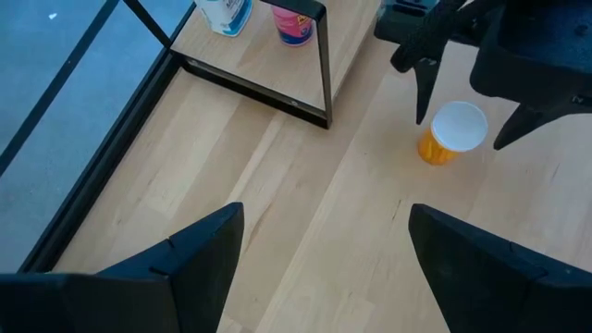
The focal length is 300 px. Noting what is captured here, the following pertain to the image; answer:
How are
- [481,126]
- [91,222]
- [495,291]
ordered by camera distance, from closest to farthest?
[495,291], [481,126], [91,222]

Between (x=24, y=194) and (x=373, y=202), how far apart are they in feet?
4.820

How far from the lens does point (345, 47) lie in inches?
12.31

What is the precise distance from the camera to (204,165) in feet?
1.146

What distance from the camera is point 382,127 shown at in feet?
1.097

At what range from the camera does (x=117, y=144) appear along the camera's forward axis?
1.167 feet

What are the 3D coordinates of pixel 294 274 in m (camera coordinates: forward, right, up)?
(0.308, -0.004, -0.108)

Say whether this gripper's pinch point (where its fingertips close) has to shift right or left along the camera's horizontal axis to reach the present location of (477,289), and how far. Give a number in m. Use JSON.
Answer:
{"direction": "right", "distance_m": 0.033}

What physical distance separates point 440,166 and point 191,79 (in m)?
0.314

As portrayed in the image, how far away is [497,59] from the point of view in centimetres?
14.2

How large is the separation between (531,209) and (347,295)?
202mm

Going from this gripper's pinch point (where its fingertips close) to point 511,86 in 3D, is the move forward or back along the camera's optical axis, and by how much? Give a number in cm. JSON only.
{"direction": "forward", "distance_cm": 4.1}

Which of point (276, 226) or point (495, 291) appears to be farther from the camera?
point (276, 226)

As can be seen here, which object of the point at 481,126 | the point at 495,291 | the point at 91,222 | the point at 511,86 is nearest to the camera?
the point at 495,291

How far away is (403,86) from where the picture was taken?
1.126ft

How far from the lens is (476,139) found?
25.6 centimetres

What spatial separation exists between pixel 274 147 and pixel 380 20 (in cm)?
17.7

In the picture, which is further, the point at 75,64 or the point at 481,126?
the point at 75,64

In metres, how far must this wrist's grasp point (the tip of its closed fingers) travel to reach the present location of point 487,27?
0.173

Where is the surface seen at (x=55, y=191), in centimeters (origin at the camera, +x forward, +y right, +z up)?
(117.5, -96.6, -8.7)

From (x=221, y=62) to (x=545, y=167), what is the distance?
0.357 meters

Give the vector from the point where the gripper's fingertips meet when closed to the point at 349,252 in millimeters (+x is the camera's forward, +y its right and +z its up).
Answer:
(196, 42, -67)

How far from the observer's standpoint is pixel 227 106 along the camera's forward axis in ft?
1.194

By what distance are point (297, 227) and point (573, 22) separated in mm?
257

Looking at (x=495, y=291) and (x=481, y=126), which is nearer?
(x=495, y=291)

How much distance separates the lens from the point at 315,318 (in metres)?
0.295

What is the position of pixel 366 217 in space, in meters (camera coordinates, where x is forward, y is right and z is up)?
(0.312, 0.071, -0.051)
